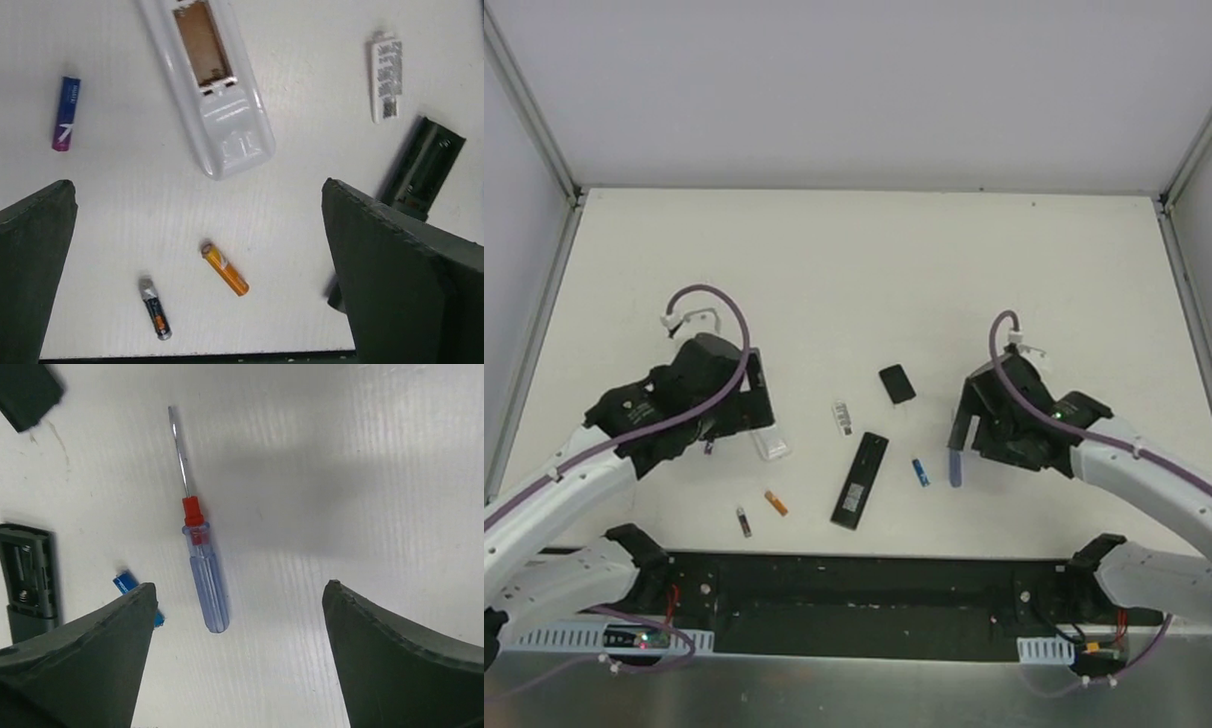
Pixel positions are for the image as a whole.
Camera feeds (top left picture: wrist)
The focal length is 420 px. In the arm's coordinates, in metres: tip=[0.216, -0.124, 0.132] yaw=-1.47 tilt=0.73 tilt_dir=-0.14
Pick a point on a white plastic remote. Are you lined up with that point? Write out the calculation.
White plastic remote: pixel (205, 68)
Going straight down, the gripper lands at: (164, 138)
Error right in the image ~ 0.021 m
Error up in the image ~ 0.043 m
Image right, in the arm's axes = (cos(yaw), sin(yaw)) = (cos(-1.47), sin(-1.47)) = (0.101, -0.995)
Image up, in the arm's axes = (-sin(yaw), cos(yaw)) = (0.995, 0.101)
Move = error right * image right + error up * image up = 0.021 * (0.101, -0.995) + 0.043 * (0.995, 0.101) = (0.045, -0.017) m
Target = tip + move = (0.216, -0.124) + (0.045, -0.017) = (0.261, -0.141) m
Length of the move = sqrt(0.045**2 + (-0.017)**2) = 0.048 m
Lined up (within 0.02 m)? 0.048 >= 0.02, so no
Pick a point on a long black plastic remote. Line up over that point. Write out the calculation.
Long black plastic remote: pixel (421, 165)
Going straight down, the gripper lands at: (164, 138)
Error right in the image ~ 0.179 m
Error up in the image ~ -0.022 m
Image right, in the arm's axes = (cos(yaw), sin(yaw)) = (cos(-1.47), sin(-1.47)) = (0.101, -0.995)
Image up, in the arm's axes = (-sin(yaw), cos(yaw)) = (0.995, 0.101)
Move = error right * image right + error up * image up = 0.179 * (0.101, -0.995) + (-0.022) * (0.995, 0.101) = (-0.004, -0.180) m
Target = tip + move = (0.216, -0.124) + (-0.004, -0.180) = (0.212, -0.304) m
Length of the move = sqrt((-0.004)**2 + (-0.180)**2) = 0.180 m
Already lined up (within 0.02 m)? 0.180 >= 0.02, so no
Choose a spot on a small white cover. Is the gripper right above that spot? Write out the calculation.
Small white cover: pixel (388, 77)
Going straight down, the gripper lands at: (164, 138)
Error right in the image ~ 0.149 m
Error up in the image ~ 0.038 m
Image right, in the arm's axes = (cos(yaw), sin(yaw)) = (cos(-1.47), sin(-1.47)) = (0.101, -0.995)
Image up, in the arm's axes = (-sin(yaw), cos(yaw)) = (0.995, 0.101)
Move = error right * image right + error up * image up = 0.149 * (0.101, -0.995) + 0.038 * (0.995, 0.101) = (0.053, -0.144) m
Target = tip + move = (0.216, -0.124) + (0.053, -0.144) = (0.269, -0.268) m
Length of the move = sqrt(0.053**2 + (-0.144)**2) = 0.153 m
Lined up (within 0.02 m)? 0.153 >= 0.02, so no
